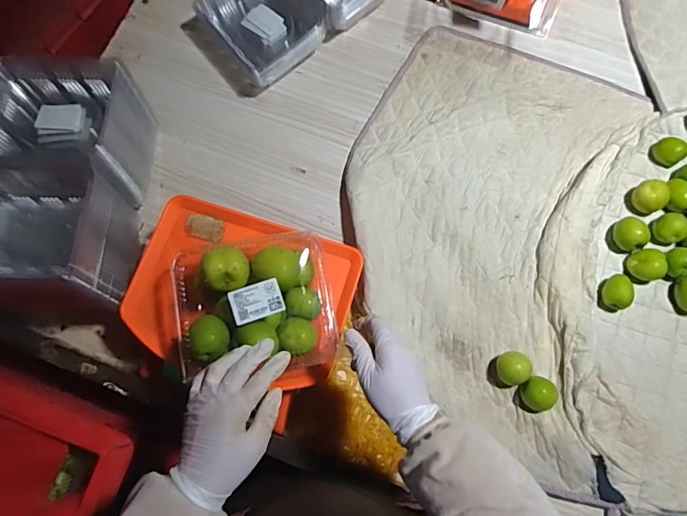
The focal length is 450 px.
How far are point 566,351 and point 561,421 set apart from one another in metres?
0.11

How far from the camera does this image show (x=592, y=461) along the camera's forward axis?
0.68 m

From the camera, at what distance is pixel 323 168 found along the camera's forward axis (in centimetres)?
81.0

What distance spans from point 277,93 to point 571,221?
56.7cm

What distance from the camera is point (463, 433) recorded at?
44.1 cm

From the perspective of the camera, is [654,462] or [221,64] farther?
[221,64]

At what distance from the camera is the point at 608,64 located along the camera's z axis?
85.8 centimetres

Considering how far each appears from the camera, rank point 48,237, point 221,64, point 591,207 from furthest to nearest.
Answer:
point 221,64
point 591,207
point 48,237

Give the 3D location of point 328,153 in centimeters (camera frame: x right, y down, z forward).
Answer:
(-2.7, -18.7, 81.6)

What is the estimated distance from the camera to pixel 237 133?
829 millimetres

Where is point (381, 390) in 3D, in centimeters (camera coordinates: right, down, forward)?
(4.0, 13.9, 47.7)

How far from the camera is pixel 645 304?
0.75m

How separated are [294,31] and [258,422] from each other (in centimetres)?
68.7

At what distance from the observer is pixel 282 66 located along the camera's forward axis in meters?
0.83

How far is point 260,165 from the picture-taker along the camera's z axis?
0.82 metres

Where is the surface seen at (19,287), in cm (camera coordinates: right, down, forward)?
(-55.6, 5.1, 77.7)

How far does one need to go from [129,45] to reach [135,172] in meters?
0.32

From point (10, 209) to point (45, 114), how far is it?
153 mm

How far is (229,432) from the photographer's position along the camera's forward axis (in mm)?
443

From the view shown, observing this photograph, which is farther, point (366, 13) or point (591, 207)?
point (366, 13)

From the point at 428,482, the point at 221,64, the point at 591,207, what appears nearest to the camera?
the point at 428,482

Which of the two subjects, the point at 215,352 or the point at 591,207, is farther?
the point at 591,207

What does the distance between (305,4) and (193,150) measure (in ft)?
1.08
